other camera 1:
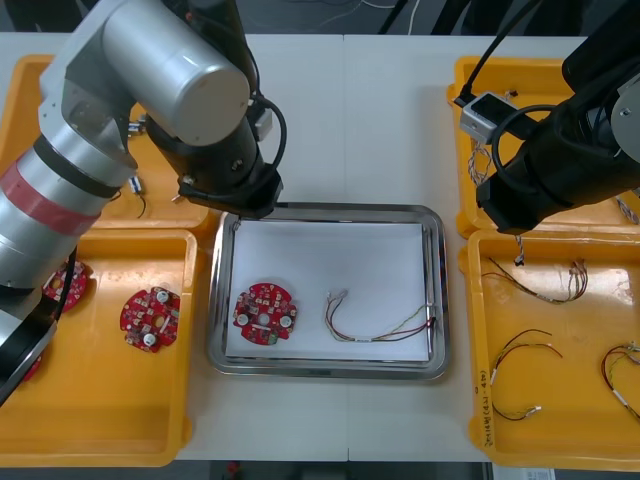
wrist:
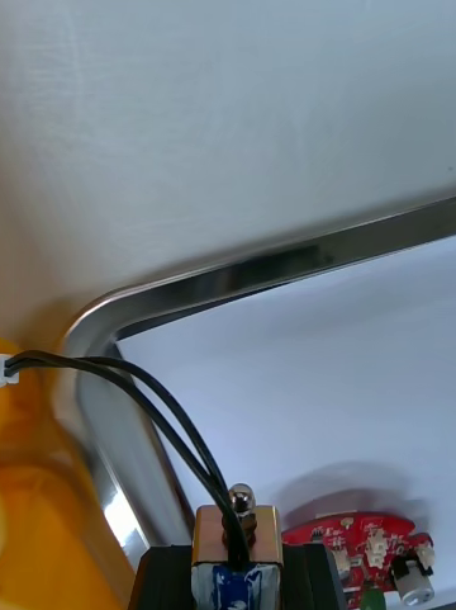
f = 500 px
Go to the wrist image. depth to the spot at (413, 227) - 0.150 meters
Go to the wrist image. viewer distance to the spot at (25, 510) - 0.166 meters
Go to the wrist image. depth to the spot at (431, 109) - 0.166 meters
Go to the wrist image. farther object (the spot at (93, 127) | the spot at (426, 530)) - the spot at (426, 530)
